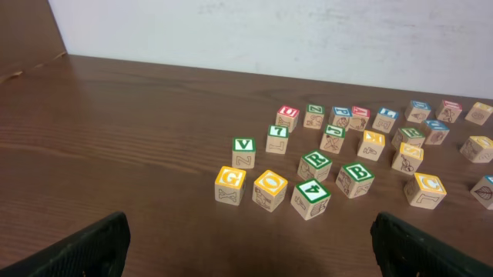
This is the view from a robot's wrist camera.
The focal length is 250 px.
[request] left or right for the green-edged cube near (310, 197)
[reply] right
[request] depth of the green-edged cube near (310, 197)
Round it.
[reply] ~27 centimeters
